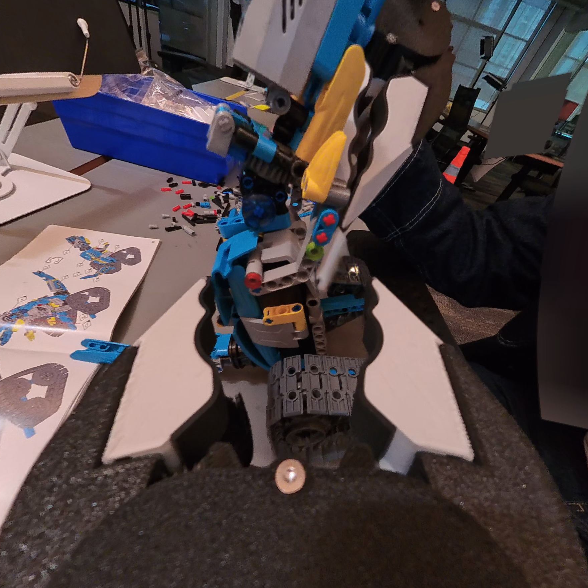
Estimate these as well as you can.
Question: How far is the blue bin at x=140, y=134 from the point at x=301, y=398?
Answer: 53.1 cm

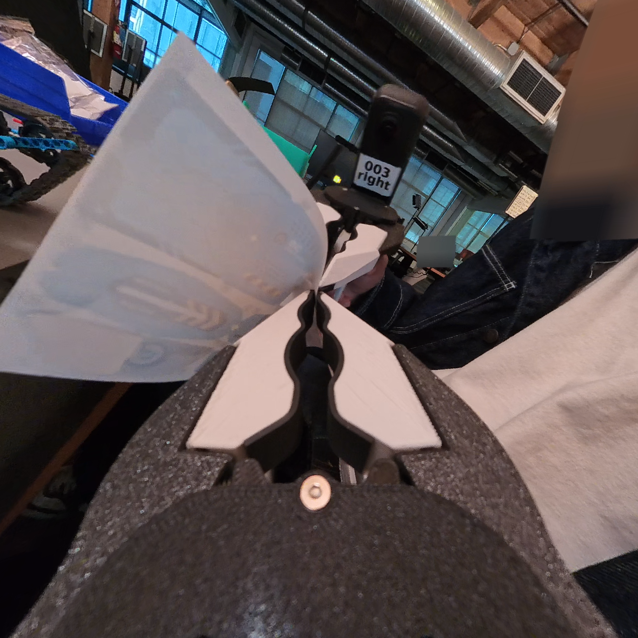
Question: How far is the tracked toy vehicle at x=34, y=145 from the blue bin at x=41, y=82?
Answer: 40.9 cm

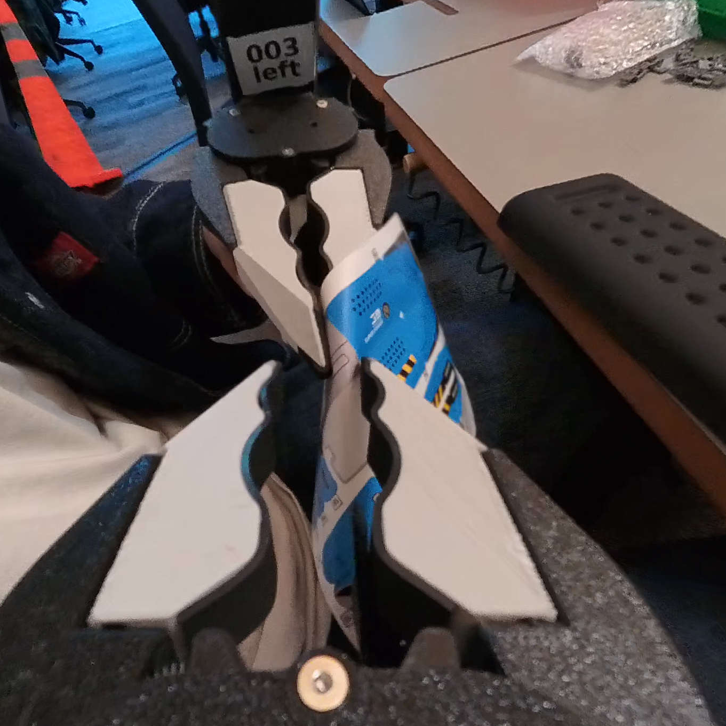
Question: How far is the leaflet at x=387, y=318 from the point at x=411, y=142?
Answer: 47.7 cm

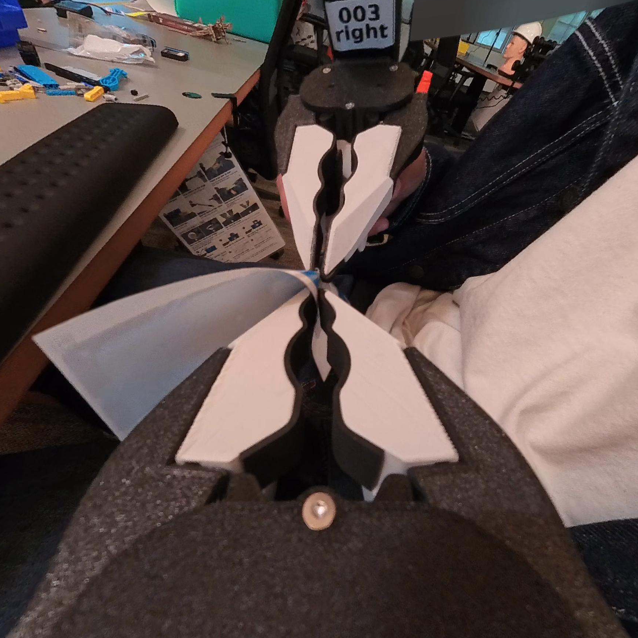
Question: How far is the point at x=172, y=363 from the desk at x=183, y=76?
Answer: 80.3 cm

